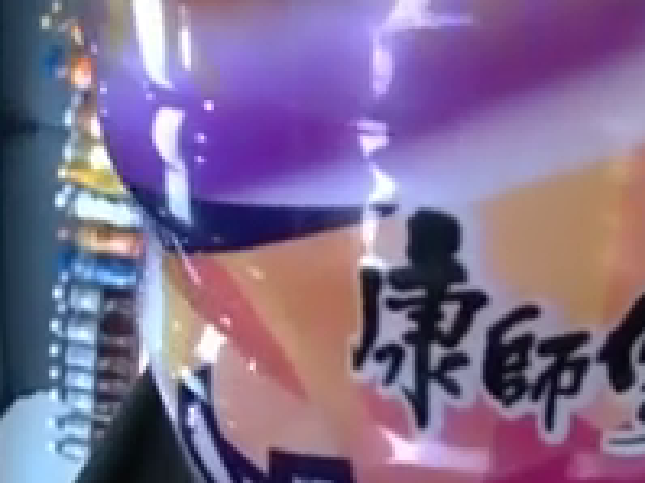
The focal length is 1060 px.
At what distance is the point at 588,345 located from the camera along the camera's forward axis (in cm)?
6.5

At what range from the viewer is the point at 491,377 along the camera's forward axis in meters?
0.067

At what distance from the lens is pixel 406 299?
0.215 feet

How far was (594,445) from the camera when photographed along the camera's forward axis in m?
0.067

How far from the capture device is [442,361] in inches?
2.63

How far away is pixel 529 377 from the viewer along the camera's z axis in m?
0.066
